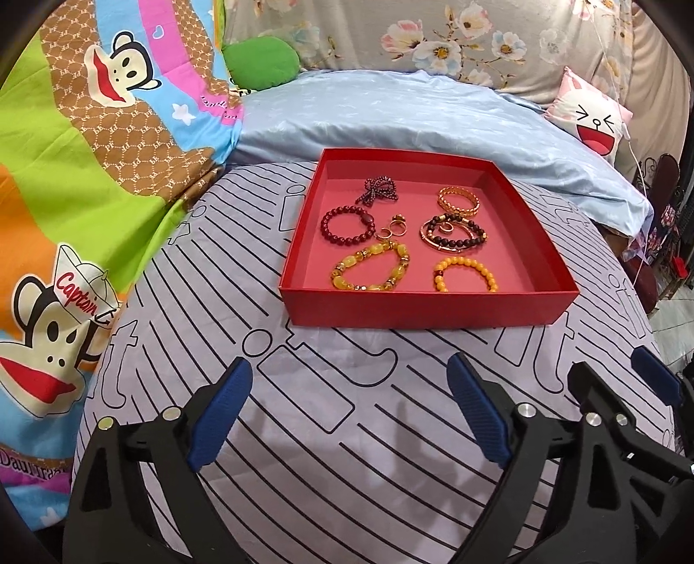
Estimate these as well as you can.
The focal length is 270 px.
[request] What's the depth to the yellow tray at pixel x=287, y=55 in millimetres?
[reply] I don't see a yellow tray.
[request] How far away from the viewer does the red tray at pixel x=425, y=310 sit in millimetres?
[reply] approximately 181 mm
[request] Find a dark beaded bow and give the pixel.
[reply] x=378, y=191
